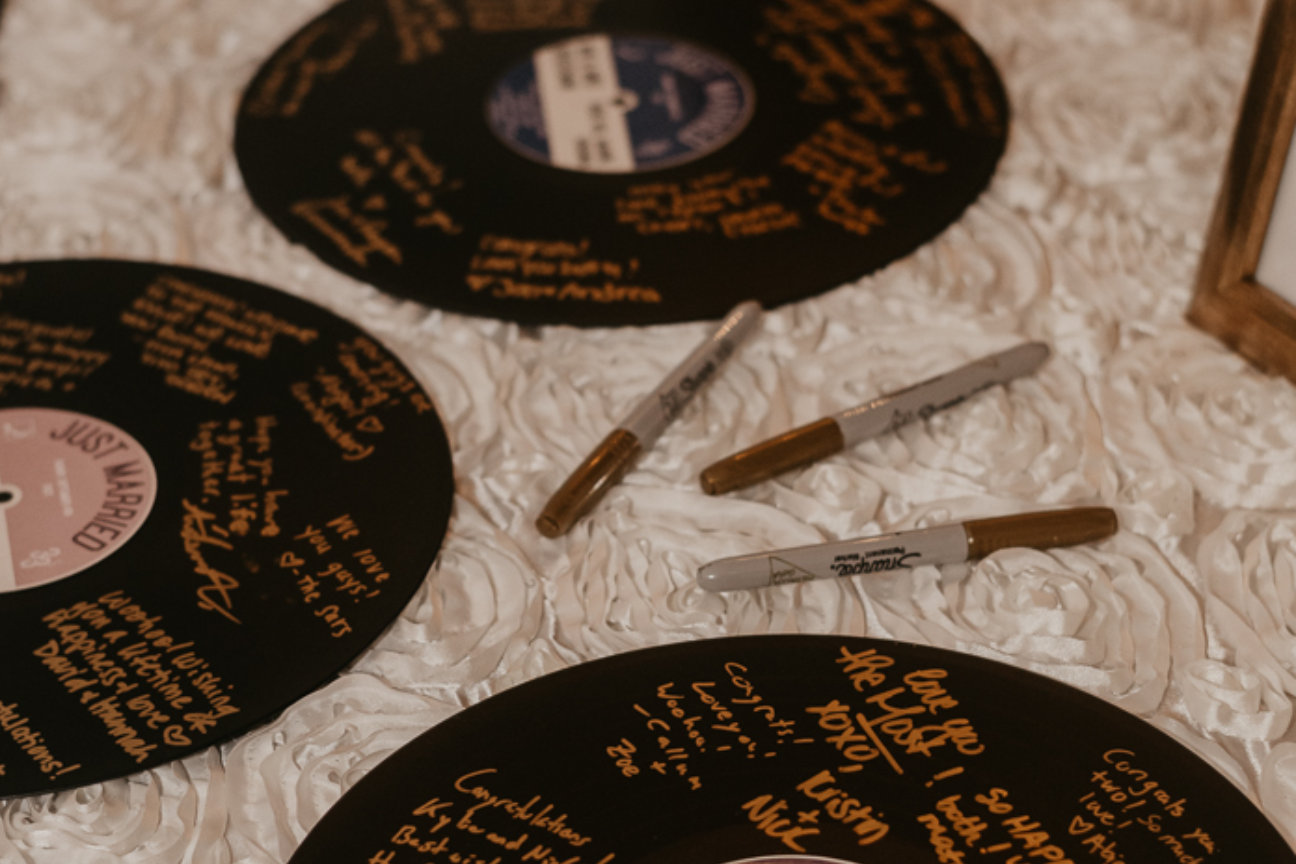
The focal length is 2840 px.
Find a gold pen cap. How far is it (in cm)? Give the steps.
Location: (1039, 527)
Edge pixels: (967, 537), (1118, 518)
Apparent span = sqrt((1118 - 967)^2 + (537 - 518)^2) = 152 px
Real span: about 4.9 cm
Depth = focal length * real span / apparent span = 2840 * 4.9 / 152 = 91.6 cm
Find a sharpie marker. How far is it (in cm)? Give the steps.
Location: (913, 548)
Edge pixels: (699, 580), (1118, 520)
Apparent span = sqrt((1118 - 699)^2 + (580 - 520)^2) = 423 px
Real span: about 13.5 cm
Depth = focal length * real span / apparent span = 2840 * 13.5 / 423 = 90.6 cm
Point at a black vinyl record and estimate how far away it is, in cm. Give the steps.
Location: (624, 127)
Edge pixels: (235, 140), (1006, 114)
Apparent span = sqrt((1006 - 235)^2 + (140 - 114)^2) = 771 px
Real span: about 29.8 cm
Depth = focal length * real span / apparent span = 2840 * 29.8 / 771 = 109.8 cm
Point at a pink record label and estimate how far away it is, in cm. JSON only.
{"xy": [0, 501], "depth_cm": 92.5}
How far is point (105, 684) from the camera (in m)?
0.87
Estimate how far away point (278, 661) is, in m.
0.87
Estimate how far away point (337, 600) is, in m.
0.89
